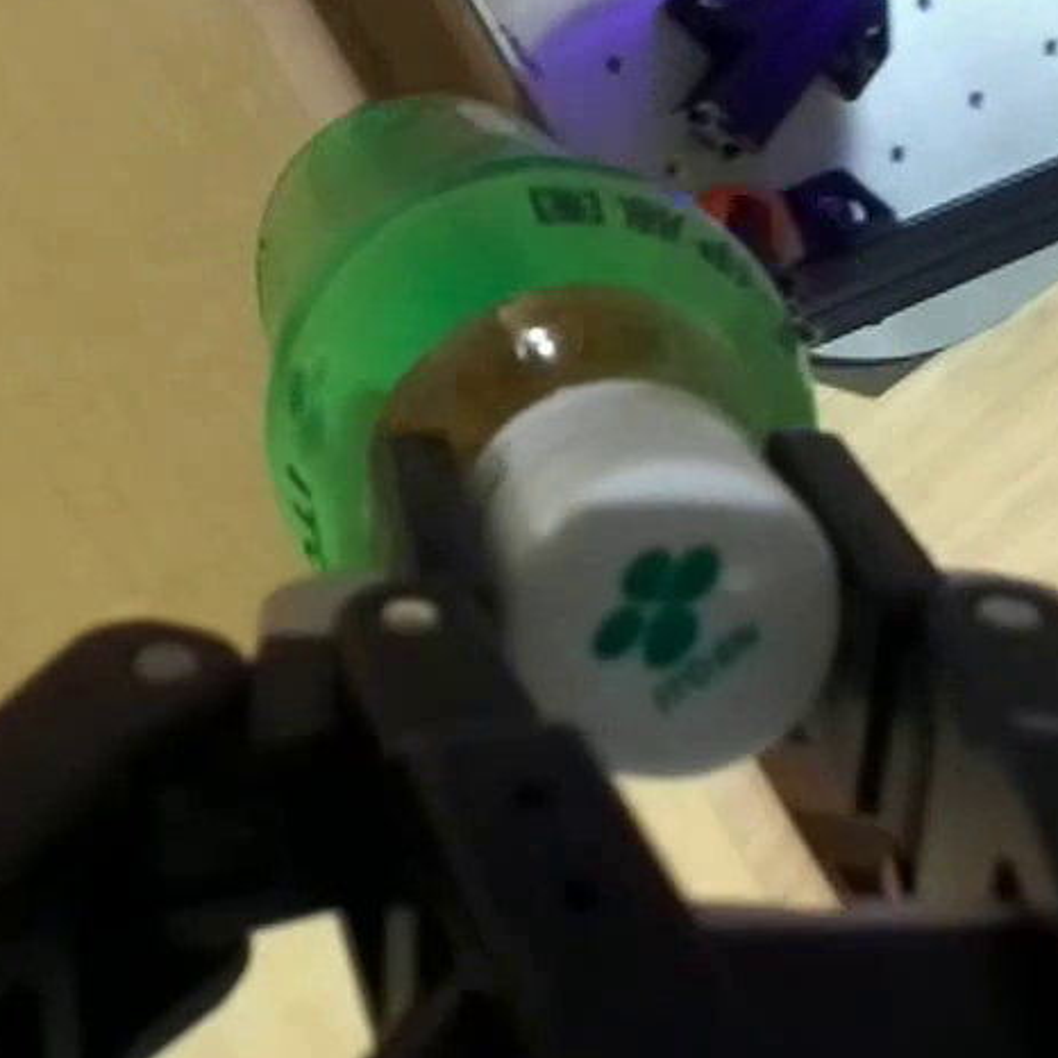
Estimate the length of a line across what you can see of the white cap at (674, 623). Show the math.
Actual span ≈ 3.7 cm
Opposite edges: (625, 381), (704, 770)
Span in the image = sqrt((704 - 625)^2 + (770 - 381)^2) = 397 px
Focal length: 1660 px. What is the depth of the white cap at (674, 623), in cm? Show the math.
Depth = focal length * actual span / span in the image = 1660 * 3.7 / 397 = 15.5 cm
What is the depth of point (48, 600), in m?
0.459
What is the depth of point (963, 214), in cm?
53.7
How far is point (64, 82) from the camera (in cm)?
46.9
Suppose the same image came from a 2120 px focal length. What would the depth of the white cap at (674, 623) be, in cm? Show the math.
Depth = focal length * actual span / span in the image = 2120 * 3.7 / 397 = 19.8 cm
